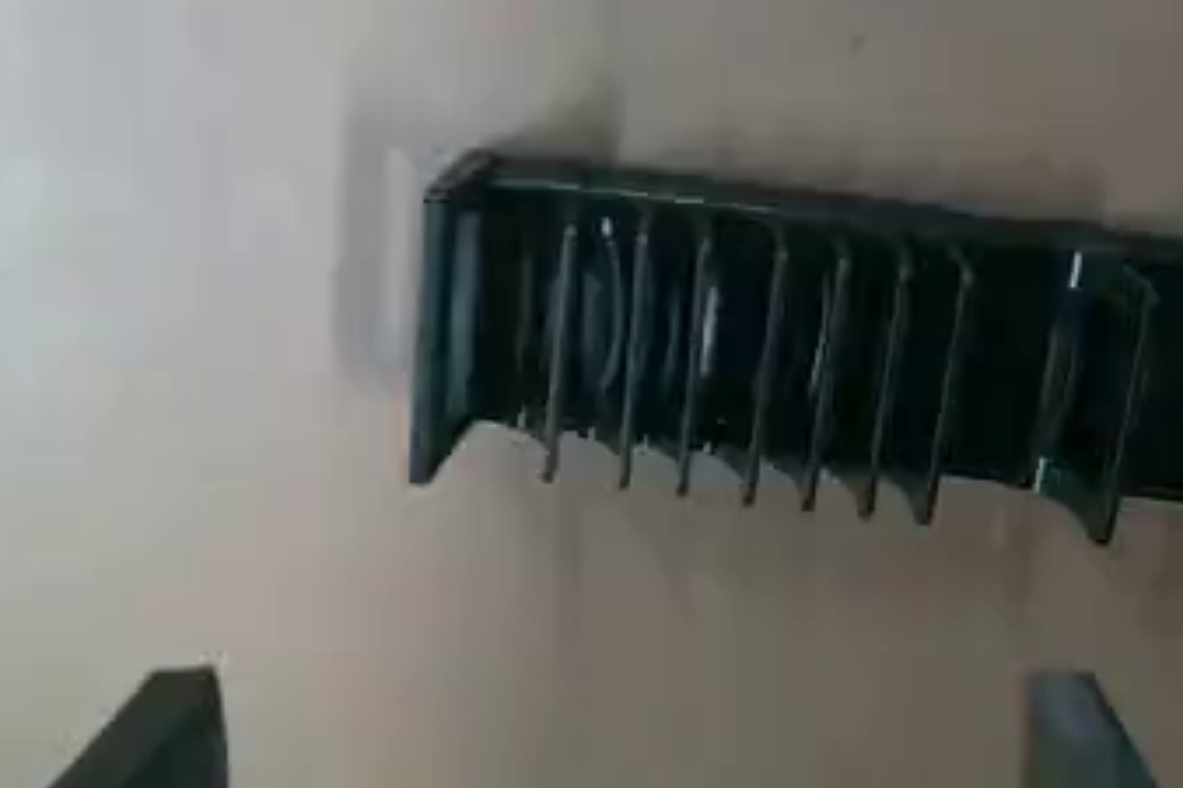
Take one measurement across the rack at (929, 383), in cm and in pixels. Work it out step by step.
Real span ≈ 13.1 cm
Edge pixels: (928, 520), (965, 211)
Span in the image = sqrt((965 - 928)^2 + (520 - 211)^2) = 311 px
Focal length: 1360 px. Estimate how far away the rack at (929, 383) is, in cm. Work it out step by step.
Depth = focal length * real span / span in the image = 1360 * 13.1 / 311 = 57.3 cm
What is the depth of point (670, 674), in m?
0.63
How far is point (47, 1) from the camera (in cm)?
57.0
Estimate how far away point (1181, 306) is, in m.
0.55
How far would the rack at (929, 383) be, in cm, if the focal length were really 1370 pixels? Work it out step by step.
Depth = focal length * real span / span in the image = 1370 * 13.1 / 311 = 57.7 cm
